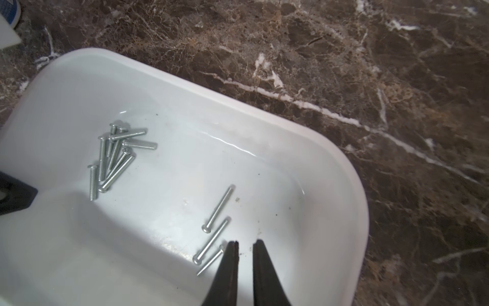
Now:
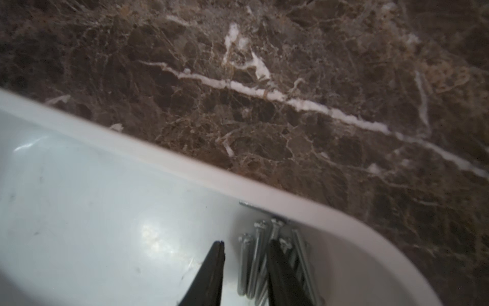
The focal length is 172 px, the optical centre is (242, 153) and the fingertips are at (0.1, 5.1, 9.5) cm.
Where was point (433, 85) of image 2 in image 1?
[388, 97]
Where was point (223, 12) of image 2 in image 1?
[255, 46]
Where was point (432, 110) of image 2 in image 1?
[388, 113]
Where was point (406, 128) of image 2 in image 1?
[371, 123]
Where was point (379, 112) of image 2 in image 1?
[353, 112]
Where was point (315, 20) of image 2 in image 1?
[313, 54]
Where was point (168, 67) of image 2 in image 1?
[218, 76]
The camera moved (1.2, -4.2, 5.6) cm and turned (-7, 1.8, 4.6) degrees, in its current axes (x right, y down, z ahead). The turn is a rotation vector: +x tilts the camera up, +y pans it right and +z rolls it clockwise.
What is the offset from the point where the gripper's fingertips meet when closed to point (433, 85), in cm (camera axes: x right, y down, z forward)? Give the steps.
In image 1: (388, 97)
Lens distortion: small
Without the rotation = (388, 97) rotated by (7, -1.8, -4.6) degrees = (380, 63)
Shift in x = 380 - 433 = -53 px
Pixels from centre = 380 - 242 = 138 px
Depth = (focal length * move right - pixels from centre * move ahead) / shift = (172 * 1.2 - 138 * 5.6) / (-53) = (206.4 - 772.8) / (-53) = -566.4 / (-53) = 10.7 cm
Right of the camera ~ 11.9 cm
Down from the camera ~ -4.0 cm
From the fingertips = (right, down, depth) - fingertips = (11.9, -4.0, 10.7) - (0.1, 5.1, 9.5) = (11.8, -9.1, 1.2) cm
Between the fingers? no
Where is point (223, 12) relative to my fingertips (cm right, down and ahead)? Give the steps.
In image 1: (255, 46)
Lens distortion: small
Without the rotation = (255, 46) rotated by (7, -1.8, -4.6) degrees = (240, 14)
Shift in x = 240 - 223 = 17 px
Pixels from centre = 240 - 242 = -2 px
Depth = (focal length * move right - pixels from centre * move ahead) / shift = (172 * 1.2 - (-2) * 5.6) / 17 = (206.4 - (-11.2)) / 17 = 217.6 / 17 = 12.8 cm
Right of the camera ~ -1.4 cm
Down from the camera ~ -9.8 cm
From the fingertips = (right, down, depth) - fingertips = (-1.4, -9.8, 12.8) - (0.1, 5.1, 9.5) = (-1.5, -14.9, 3.3) cm
Between the fingers? no
